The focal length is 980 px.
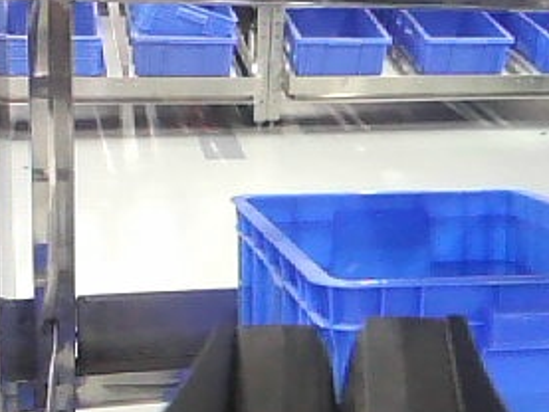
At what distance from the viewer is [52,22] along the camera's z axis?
2.931ft

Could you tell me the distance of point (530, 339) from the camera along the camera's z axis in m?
0.623

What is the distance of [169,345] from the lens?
3.316ft

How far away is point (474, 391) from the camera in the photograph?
101mm

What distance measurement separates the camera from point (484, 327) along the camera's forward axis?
0.622 m

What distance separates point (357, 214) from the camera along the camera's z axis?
1.003 metres
